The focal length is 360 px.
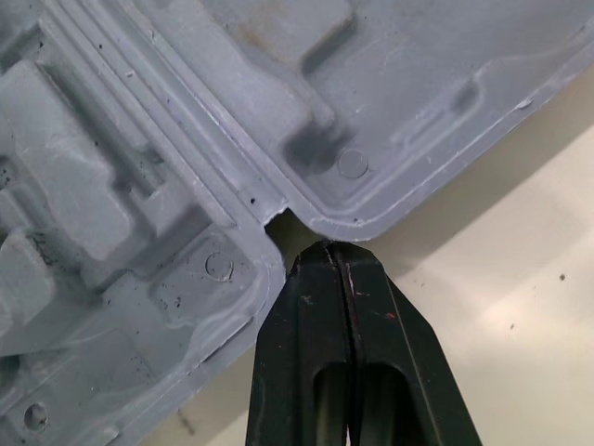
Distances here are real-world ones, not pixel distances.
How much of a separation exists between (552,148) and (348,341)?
0.077m

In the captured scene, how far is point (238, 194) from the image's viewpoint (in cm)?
9.1

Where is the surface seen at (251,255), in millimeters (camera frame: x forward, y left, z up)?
(88, 12, -8)

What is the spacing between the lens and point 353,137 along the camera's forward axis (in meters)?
0.101

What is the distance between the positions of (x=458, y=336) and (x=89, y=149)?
116 mm

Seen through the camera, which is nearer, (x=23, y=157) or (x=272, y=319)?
(x=272, y=319)

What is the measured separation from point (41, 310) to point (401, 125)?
11.2 centimetres

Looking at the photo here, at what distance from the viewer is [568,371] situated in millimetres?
91

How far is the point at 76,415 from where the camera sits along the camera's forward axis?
0.332ft

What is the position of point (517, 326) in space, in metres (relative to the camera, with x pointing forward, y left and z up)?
(0.094, -0.057, -0.027)

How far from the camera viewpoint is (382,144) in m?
0.099

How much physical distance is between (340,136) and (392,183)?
0.88 inches

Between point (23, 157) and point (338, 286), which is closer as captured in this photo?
point (338, 286)

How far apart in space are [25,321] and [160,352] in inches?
1.52

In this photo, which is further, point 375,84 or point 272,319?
point 375,84

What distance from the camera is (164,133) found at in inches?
3.79

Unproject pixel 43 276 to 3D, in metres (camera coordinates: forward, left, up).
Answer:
(0.098, 0.071, -0.014)

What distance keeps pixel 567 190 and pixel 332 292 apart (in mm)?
70

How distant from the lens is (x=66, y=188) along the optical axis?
0.103 meters

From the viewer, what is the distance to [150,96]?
9.9 cm

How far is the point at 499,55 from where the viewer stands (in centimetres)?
9.6
